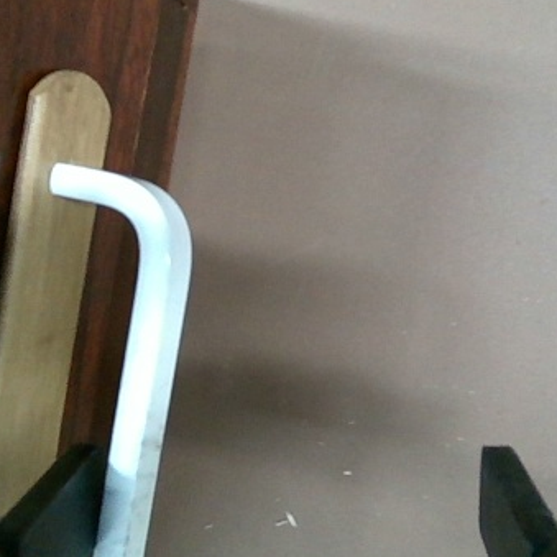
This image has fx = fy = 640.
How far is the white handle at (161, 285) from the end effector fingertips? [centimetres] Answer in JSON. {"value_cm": 6.4}
